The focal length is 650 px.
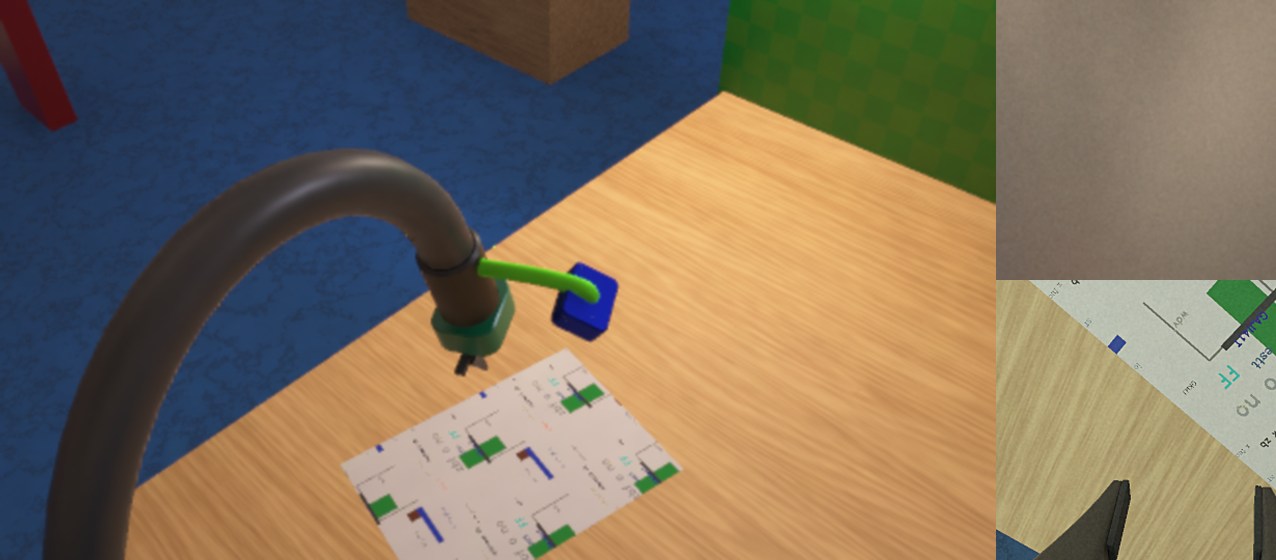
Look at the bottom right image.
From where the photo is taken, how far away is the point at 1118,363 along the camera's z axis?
359 millimetres

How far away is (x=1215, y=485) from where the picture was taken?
1.239 ft

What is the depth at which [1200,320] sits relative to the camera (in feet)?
1.08

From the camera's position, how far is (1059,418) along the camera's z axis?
1.288 ft

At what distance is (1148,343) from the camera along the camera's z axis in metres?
0.35

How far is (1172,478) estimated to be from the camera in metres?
0.39

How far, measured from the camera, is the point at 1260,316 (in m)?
0.32
